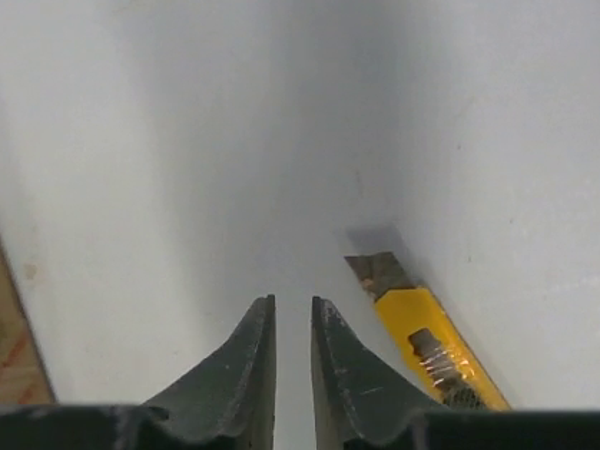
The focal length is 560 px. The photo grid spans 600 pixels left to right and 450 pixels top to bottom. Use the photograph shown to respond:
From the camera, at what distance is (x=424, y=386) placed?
23.2 cm

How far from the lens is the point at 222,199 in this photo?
0.259 metres

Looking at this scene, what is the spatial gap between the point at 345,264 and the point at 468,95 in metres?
0.083

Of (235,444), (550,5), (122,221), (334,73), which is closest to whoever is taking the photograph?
(235,444)

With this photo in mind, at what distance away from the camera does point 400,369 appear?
9.33 inches

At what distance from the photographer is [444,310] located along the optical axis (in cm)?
22.9

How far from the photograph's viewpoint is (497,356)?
22.3cm

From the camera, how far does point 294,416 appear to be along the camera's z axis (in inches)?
10.02

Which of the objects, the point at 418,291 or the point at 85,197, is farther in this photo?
the point at 85,197

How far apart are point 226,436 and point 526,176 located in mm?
184

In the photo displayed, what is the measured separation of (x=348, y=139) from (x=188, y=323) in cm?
11.4

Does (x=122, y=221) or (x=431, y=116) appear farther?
(x=122, y=221)

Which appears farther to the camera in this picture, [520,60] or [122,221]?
[122,221]

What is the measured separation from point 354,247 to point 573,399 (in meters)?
0.103

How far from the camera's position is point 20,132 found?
0.972 ft

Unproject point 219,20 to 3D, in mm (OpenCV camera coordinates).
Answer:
(-36, -91, 255)

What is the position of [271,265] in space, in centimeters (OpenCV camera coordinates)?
(-1.3, 1.7, 25.3)

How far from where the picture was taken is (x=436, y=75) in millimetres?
225

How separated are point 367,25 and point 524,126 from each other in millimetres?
74

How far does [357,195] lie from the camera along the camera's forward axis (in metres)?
0.238

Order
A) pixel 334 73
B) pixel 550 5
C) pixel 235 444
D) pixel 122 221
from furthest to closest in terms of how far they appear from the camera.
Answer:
pixel 122 221 → pixel 334 73 → pixel 550 5 → pixel 235 444

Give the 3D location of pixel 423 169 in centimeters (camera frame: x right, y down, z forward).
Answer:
(4.9, -2.2, 22.8)

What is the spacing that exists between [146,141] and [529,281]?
0.591 feet
